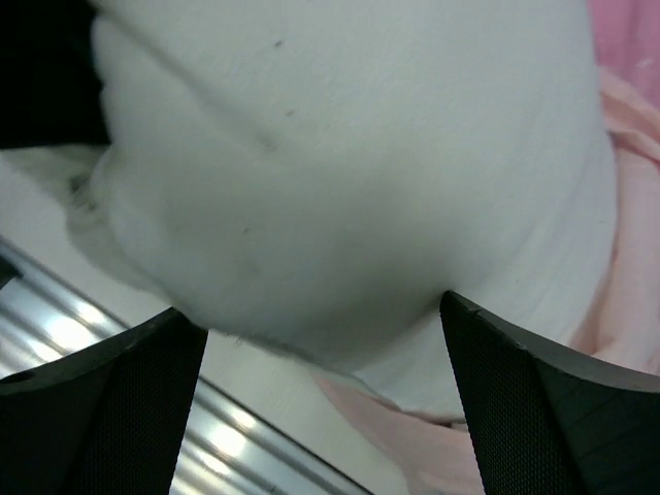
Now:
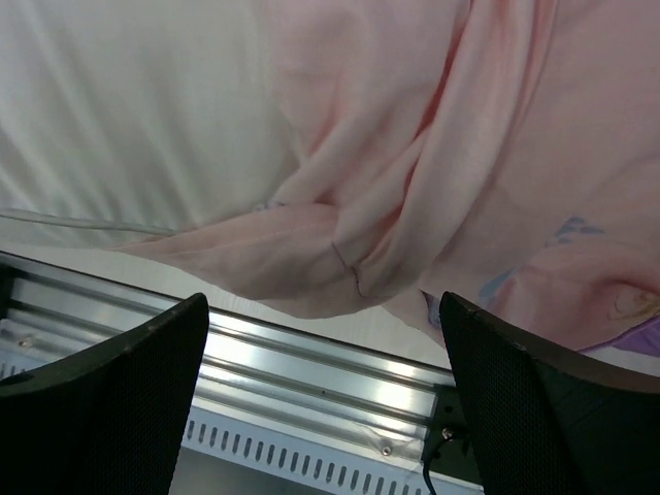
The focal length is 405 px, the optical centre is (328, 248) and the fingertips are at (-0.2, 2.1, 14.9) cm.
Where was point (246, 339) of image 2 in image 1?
[232, 425]
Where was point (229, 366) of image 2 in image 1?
[208, 447]
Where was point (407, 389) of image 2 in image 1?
out of view
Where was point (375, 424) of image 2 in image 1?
out of view
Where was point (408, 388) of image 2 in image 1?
out of view
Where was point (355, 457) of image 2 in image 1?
out of view
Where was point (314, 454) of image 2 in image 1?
out of view
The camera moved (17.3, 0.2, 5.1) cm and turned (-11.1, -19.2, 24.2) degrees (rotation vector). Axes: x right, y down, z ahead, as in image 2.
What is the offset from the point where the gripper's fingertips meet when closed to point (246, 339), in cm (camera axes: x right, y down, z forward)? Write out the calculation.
Match in image 1: (232, 425)
Lens distortion: small
With the camera's turn undone = (232, 425) rotated by (11.1, 19.2, -24.2) degrees = (428, 334)
Disparity in x = 428 - 246 = 182 px
Pixels from centre = 428 - 328 = 100 px
Depth = (focal length * move right - pixels from centre * move ahead) / disparity = (405 * 17.3 - 100 * 5.1) / 182 = (7006.5 - 510) / 182 = 6496.5 / 182 = 35.7 cm
Right of the camera = (x - centre x) * depth / focal length = (246 - 328) * 35.7 / 405 = -7.2 cm
Down from the camera = (y - centre y) * depth / focal length = (339 - 248) * 35.7 / 405 = 8.0 cm
From the fingertips = (right, down, depth) - fingertips = (-7.2, 8.0, 35.7) - (-0.2, 2.1, 14.9) = (-7.0, 5.9, 20.8) cm
Between the fingers? no
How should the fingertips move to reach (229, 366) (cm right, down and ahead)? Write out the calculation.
Match in image 1: (208, 447)
Lens distortion: small
With the camera's turn undone = (208, 447) rotated by (11.1, 19.2, -24.2) degrees = (415, 358)
Disparity in x = 415 - 229 = 186 px
Pixels from centre = 415 - 328 = 87 px
Depth = (focal length * move right - pixels from centre * move ahead) / disparity = (405 * 17.3 - 87 * 5.1) / 186 = (7006.5 - 443.7) / 186 = 6562.8 / 186 = 35.3 cm
Right of the camera = (x - centre x) * depth / focal length = (229 - 328) * 35.3 / 405 = -8.6 cm
Down from the camera = (y - centre y) * depth / focal length = (366 - 248) * 35.3 / 405 = 10.3 cm
From the fingertips = (right, down, depth) - fingertips = (-8.6, 10.3, 35.3) - (-0.2, 2.1, 14.9) = (-8.4, 8.2, 20.4) cm
Between the fingers? no
